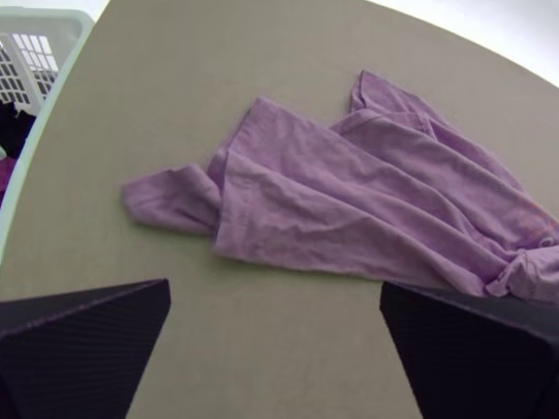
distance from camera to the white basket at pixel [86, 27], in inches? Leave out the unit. 13.9
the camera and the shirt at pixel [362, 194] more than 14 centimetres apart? yes
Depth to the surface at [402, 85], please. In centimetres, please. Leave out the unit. 38.9
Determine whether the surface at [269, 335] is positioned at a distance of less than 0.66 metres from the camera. yes
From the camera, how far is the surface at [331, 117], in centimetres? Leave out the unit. 36.0
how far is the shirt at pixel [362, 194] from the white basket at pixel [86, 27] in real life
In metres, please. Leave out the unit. 0.382
